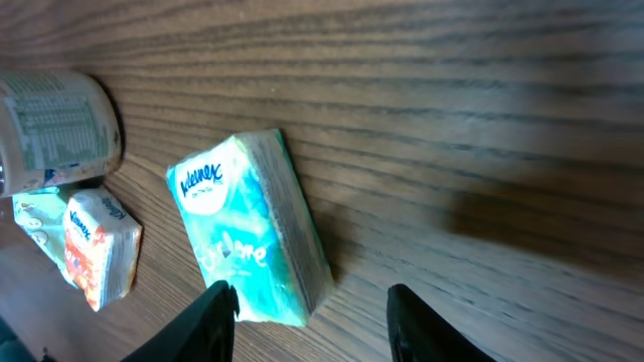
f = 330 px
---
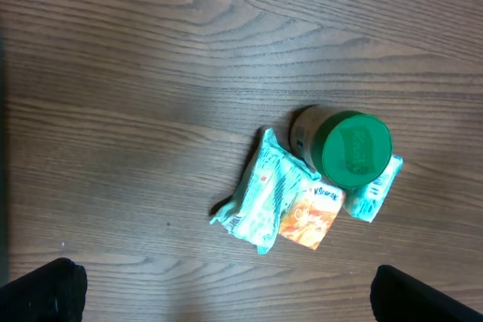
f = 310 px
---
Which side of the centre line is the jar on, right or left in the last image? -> Right
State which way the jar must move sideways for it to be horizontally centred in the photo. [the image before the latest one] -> Right
